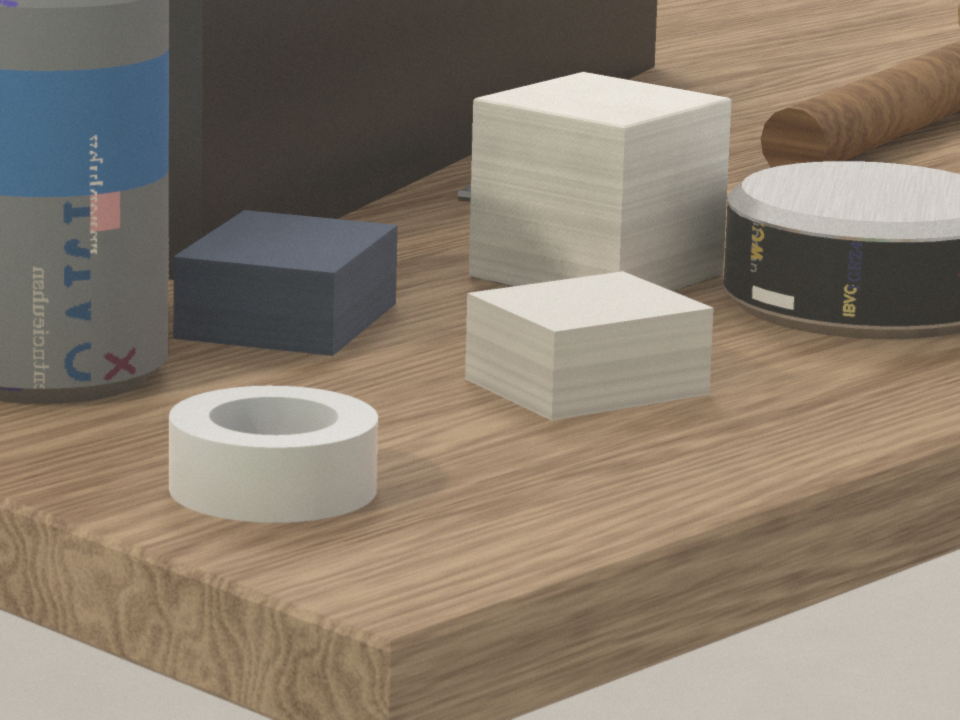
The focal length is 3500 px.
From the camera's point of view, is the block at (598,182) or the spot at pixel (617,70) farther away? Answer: the spot at pixel (617,70)
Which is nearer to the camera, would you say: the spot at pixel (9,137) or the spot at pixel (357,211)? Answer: the spot at pixel (9,137)
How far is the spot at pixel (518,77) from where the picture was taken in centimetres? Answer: roughly 126.0 centimeters
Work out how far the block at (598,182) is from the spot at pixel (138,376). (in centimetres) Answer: roughly 16.7 centimeters
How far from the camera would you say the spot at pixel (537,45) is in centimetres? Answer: roughly 127.2 centimeters
